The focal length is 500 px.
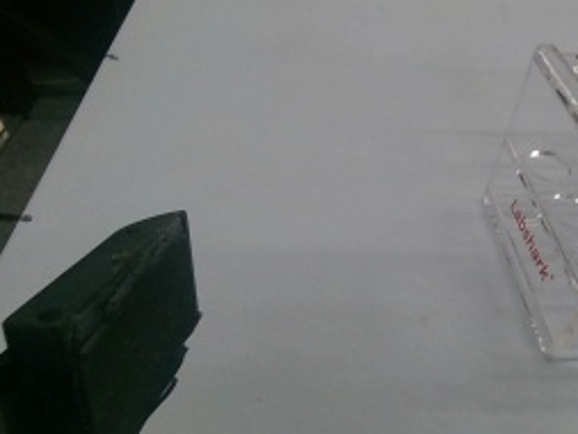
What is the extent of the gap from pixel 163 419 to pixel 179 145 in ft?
0.425

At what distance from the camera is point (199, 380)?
16.1 cm

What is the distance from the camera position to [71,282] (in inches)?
2.87

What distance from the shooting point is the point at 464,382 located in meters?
0.154

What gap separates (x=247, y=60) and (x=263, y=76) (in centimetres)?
1.9

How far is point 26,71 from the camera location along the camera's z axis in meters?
1.313

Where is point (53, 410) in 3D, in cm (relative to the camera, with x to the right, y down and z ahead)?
(-2.9, 2.4, 6.6)

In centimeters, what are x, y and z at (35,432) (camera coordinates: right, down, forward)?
(-3.2, 2.7, 6.7)

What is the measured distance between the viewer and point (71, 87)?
137.3 cm

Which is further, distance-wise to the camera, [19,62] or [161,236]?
[19,62]

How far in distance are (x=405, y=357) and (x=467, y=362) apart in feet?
0.069

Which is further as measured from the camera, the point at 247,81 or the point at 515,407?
the point at 247,81

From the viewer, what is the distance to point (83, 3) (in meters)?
1.226

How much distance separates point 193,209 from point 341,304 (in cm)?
7.6

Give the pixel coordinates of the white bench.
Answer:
(334, 181)

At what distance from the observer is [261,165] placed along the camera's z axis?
230mm

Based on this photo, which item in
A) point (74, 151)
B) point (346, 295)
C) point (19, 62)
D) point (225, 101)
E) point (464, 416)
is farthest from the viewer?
point (19, 62)

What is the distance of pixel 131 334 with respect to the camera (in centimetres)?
7.3
